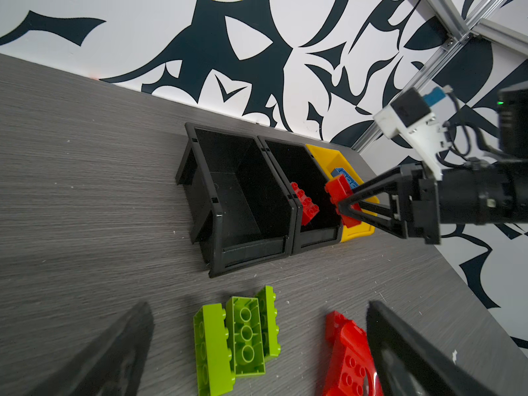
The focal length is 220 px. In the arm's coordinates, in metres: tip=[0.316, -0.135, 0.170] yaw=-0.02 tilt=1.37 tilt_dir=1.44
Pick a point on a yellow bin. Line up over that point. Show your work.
Yellow bin: at (329, 157)
Going straight down, the gripper lands at: (170, 391)
Error right in the image: about 0.223 m
Error up in the image: about 0.381 m
Image right, in the arm's axes = (cos(yaw), sin(yaw)) = (cos(-0.02), sin(-0.02)) = (1.000, -0.020)
Image up, in the arm's axes = (-sin(yaw), cos(yaw)) = (0.020, 1.000)
Move = error right * image right + error up * image up = 0.223 * (1.000, -0.020) + 0.381 * (0.020, 1.000) = (0.231, 0.377) m
Target = tip + move = (0.316, -0.135) + (0.231, 0.377) = (0.547, 0.242) m
Distance to move = sqrt(0.231^2 + 0.377^2) = 0.442 m
Already lined up (within 0.02 m)? 0.442 >= 0.02, so no
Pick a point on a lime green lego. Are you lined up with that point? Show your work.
Lime green lego: at (243, 341)
Going straight down, the gripper lands at: (170, 391)
Error right in the image: about 0.055 m
Error up in the image: about 0.035 m
Image right, in the arm's axes = (cos(yaw), sin(yaw)) = (cos(-0.02), sin(-0.02)) = (1.000, -0.020)
Image up, in the arm's axes = (-sin(yaw), cos(yaw)) = (0.020, 1.000)
Move = error right * image right + error up * image up = 0.055 * (1.000, -0.020) + 0.035 * (0.020, 1.000) = (0.056, 0.034) m
Target = tip + move = (0.316, -0.135) + (0.056, 0.034) = (0.372, -0.101) m
Distance to move = sqrt(0.056^2 + 0.034^2) = 0.066 m
Lined up (within 0.02 m)? 0.066 >= 0.02, so no
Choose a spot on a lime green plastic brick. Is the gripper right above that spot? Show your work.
Lime green plastic brick: at (214, 373)
Going straight down, the gripper lands at: (170, 391)
Error right in the image: about 0.027 m
Error up in the image: about 0.008 m
Image right, in the arm's axes = (cos(yaw), sin(yaw)) = (cos(-0.02), sin(-0.02)) = (1.000, -0.020)
Image up, in the arm's axes = (-sin(yaw), cos(yaw)) = (0.020, 1.000)
Move = error right * image right + error up * image up = 0.027 * (1.000, -0.020) + 0.008 * (0.020, 1.000) = (0.027, 0.007) m
Target = tip + move = (0.316, -0.135) + (0.027, 0.007) = (0.343, -0.128) m
Distance to move = sqrt(0.027^2 + 0.007^2) = 0.028 m
Lined up (within 0.02 m)? 0.028 >= 0.02, so no
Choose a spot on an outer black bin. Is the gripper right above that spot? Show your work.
Outer black bin: at (243, 208)
Going straight down, the gripper lands at: (170, 391)
Error right in the image: about 0.054 m
Error up in the image: about 0.218 m
Image right, in the arm's axes = (cos(yaw), sin(yaw)) = (cos(-0.02), sin(-0.02)) = (1.000, -0.020)
Image up, in the arm's axes = (-sin(yaw), cos(yaw)) = (0.020, 1.000)
Move = error right * image right + error up * image up = 0.054 * (1.000, -0.020) + 0.218 * (0.020, 1.000) = (0.058, 0.217) m
Target = tip + move = (0.316, -0.135) + (0.058, 0.217) = (0.374, 0.082) m
Distance to move = sqrt(0.058^2 + 0.217^2) = 0.225 m
Lined up (within 0.02 m)? 0.225 >= 0.02, so no
